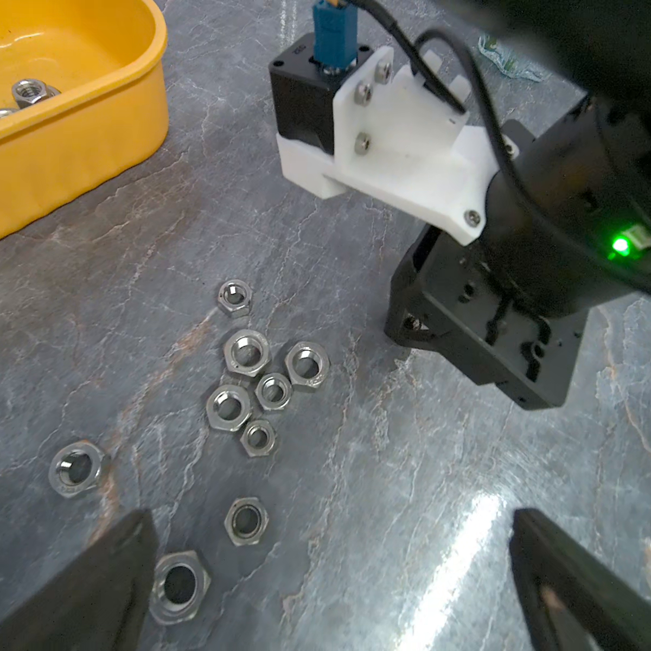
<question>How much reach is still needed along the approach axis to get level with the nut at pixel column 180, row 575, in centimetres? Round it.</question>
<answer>3 centimetres</answer>
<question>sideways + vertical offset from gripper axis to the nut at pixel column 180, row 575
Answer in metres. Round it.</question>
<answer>left 0.07 metres, down 0.08 metres</answer>
